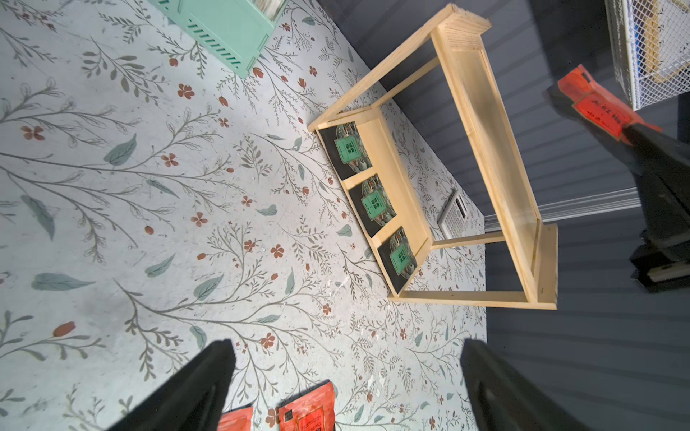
What's the move from fingertips to the red tea bag at (307, 413), per gripper axis? A rough figure will do. 4 centimeters to the left, then 24 centimeters down, then 9 centimeters forward
